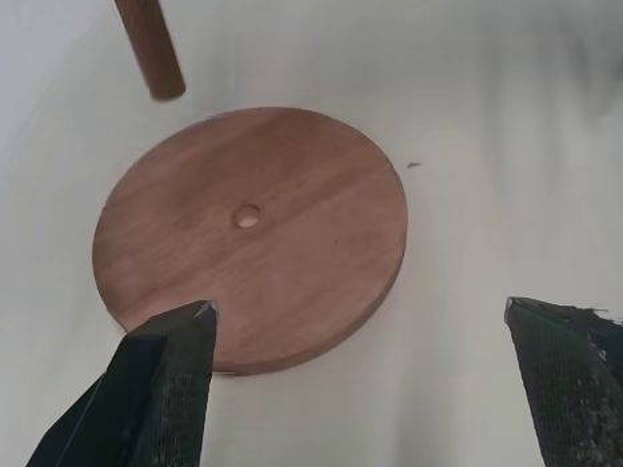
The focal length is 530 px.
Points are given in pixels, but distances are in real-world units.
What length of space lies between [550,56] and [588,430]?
27.2 cm

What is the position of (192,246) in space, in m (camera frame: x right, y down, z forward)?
(-0.052, 0.006, 0.231)

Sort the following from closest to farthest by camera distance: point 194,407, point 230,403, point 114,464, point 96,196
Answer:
1. point 114,464
2. point 194,407
3. point 230,403
4. point 96,196

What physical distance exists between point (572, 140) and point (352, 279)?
0.13 metres

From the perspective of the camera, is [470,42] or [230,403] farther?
[470,42]

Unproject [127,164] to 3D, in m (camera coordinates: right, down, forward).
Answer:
(-0.097, -0.036, 0.281)

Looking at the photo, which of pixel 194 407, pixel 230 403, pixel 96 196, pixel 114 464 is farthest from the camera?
pixel 96 196

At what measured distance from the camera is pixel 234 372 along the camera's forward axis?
0.20 metres

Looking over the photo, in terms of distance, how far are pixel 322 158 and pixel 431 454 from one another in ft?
0.46

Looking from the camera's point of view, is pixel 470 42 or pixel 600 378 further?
pixel 470 42

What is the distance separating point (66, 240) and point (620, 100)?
285mm

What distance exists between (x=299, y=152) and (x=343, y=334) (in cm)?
9.8

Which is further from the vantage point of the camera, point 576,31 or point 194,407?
point 576,31

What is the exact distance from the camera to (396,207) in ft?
0.76

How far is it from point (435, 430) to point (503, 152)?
0.14 meters

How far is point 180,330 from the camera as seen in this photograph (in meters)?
0.08

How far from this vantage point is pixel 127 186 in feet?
0.84

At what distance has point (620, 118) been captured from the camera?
26.0 centimetres

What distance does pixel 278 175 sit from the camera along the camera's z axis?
249 mm

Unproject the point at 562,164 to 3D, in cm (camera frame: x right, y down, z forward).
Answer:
(11.7, -3.2, 24.6)

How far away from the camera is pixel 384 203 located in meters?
0.23

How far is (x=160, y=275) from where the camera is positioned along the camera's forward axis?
0.733 feet

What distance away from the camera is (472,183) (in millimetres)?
245
